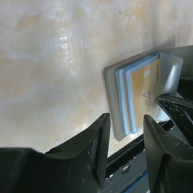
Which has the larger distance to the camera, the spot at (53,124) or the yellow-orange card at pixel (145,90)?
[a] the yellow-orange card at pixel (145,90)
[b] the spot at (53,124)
a
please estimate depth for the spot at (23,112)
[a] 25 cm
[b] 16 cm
b
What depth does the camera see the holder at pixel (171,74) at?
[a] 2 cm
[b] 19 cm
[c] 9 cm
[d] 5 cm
b
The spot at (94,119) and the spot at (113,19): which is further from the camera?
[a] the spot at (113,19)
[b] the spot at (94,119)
b
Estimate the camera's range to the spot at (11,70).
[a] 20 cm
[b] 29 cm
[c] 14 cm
c
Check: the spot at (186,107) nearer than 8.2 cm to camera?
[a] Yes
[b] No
b
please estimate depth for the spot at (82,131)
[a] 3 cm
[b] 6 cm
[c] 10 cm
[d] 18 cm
c
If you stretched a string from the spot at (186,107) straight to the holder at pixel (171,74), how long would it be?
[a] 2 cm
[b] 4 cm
b
